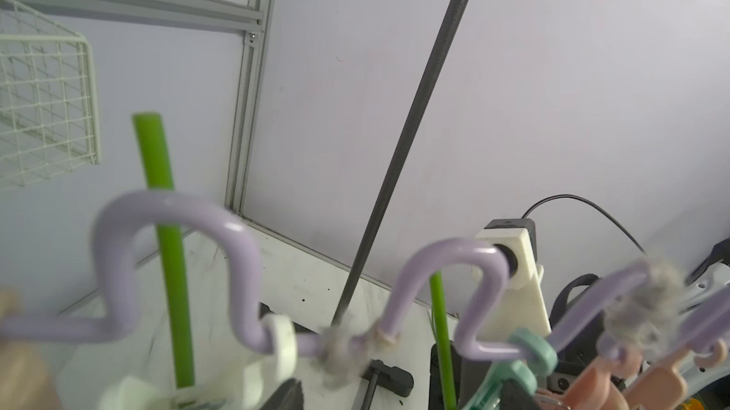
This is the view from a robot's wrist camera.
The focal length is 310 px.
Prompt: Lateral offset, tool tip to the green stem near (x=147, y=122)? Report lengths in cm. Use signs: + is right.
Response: -6.4

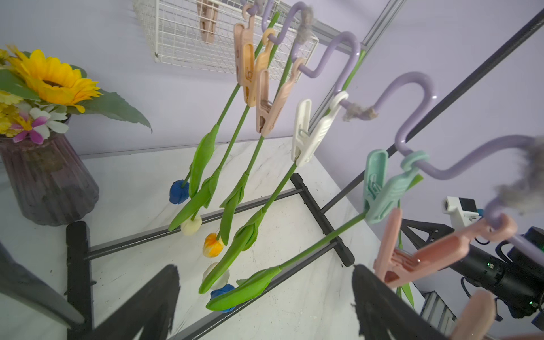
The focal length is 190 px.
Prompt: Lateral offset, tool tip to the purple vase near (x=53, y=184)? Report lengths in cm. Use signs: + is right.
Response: -33.5

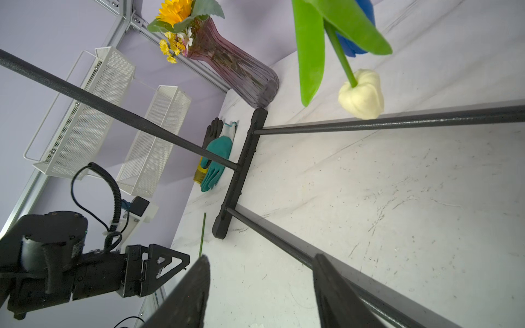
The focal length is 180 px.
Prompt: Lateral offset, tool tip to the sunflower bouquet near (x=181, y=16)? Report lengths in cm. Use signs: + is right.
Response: -13.5

